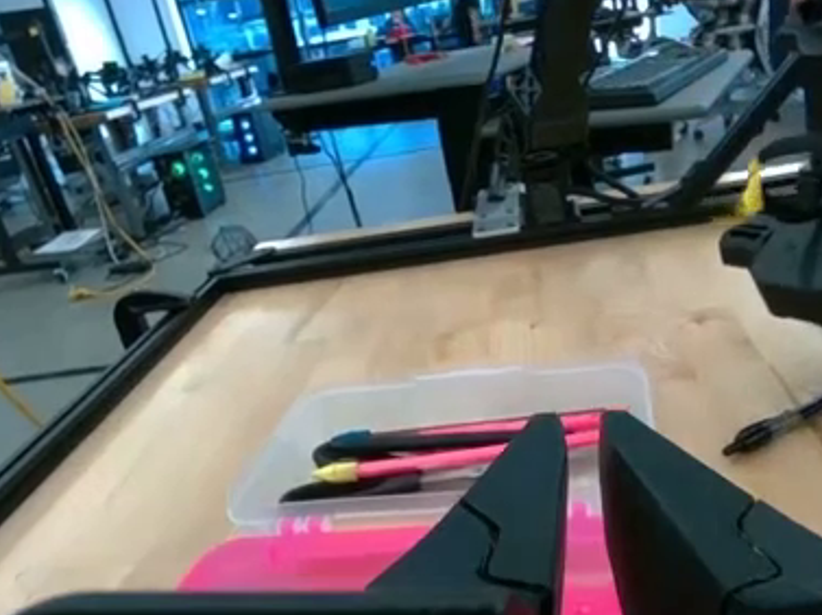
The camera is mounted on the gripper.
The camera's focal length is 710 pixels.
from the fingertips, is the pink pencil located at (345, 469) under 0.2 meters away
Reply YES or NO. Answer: NO
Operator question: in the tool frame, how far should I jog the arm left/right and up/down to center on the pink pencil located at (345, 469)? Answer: 0.101 meters to the left, 0.158 meters down
